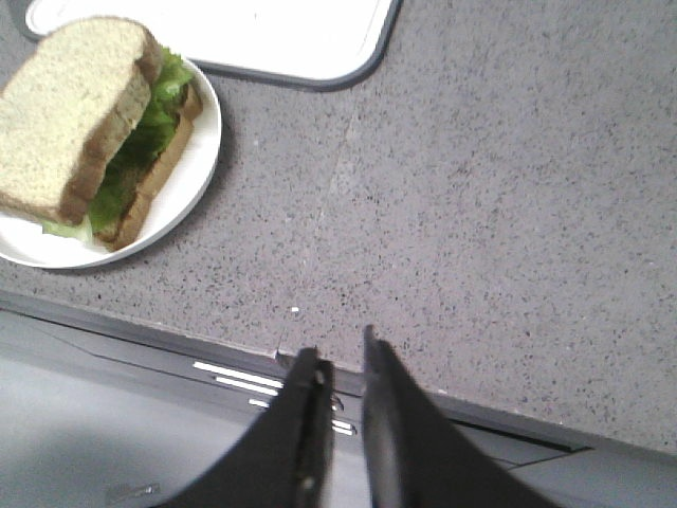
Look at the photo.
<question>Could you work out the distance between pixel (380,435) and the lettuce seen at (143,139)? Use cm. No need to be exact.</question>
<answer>About 30 centimetres.</answer>
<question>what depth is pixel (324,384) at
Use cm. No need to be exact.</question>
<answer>About 11 centimetres.</answer>
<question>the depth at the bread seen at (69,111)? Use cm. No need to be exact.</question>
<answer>About 31 centimetres.</answer>
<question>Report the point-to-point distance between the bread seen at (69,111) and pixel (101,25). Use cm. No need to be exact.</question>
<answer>About 7 centimetres.</answer>
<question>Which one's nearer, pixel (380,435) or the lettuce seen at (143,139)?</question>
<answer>Pixel (380,435).</answer>
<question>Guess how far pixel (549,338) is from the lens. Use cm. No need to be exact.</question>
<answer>About 29 centimetres.</answer>
